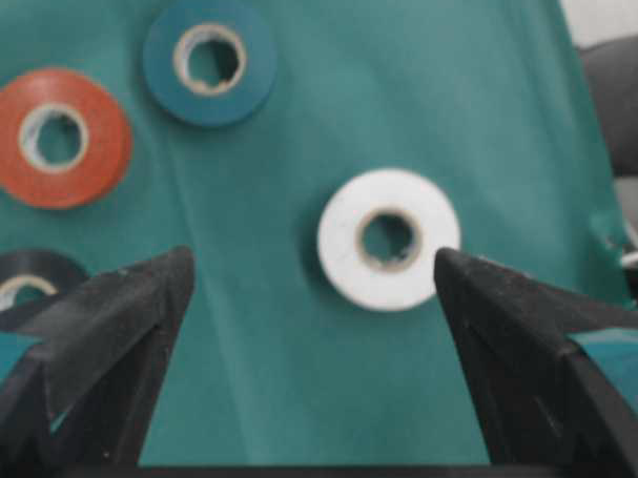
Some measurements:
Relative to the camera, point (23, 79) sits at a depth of 361 millimeters.
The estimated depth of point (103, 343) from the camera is 108 millimeters.
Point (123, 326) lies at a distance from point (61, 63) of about 305 millimeters.
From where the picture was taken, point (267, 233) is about 383 millimeters away.
